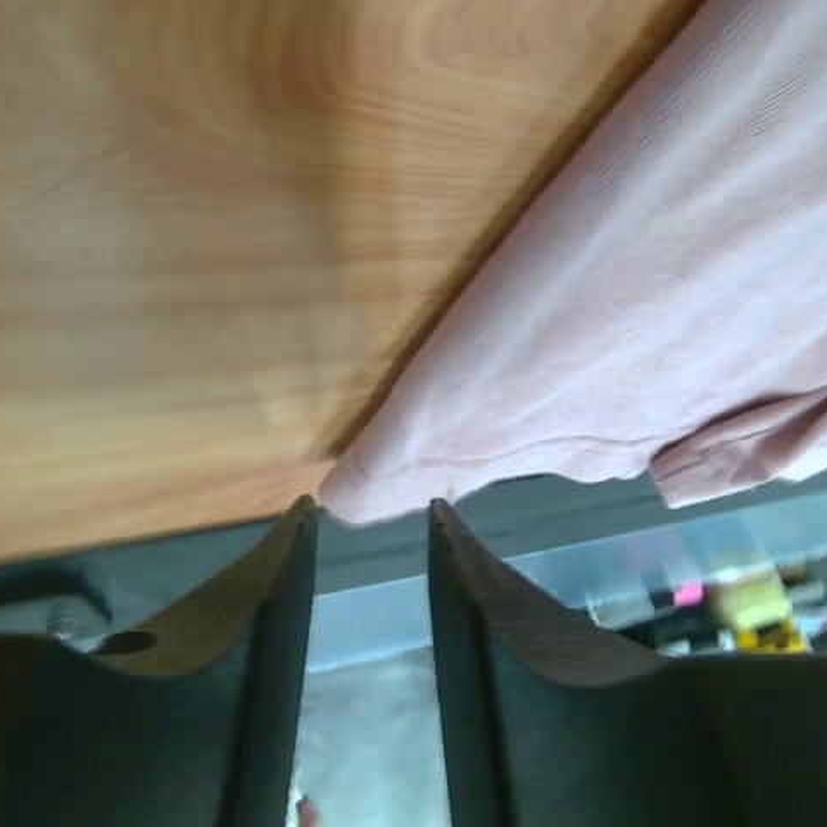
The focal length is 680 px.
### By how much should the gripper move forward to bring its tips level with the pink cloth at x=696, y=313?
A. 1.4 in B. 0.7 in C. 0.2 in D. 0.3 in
A.

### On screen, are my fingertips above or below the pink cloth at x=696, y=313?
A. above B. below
B.

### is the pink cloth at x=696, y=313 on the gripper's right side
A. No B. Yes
B.

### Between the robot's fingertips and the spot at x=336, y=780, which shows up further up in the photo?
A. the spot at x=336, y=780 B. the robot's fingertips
B.

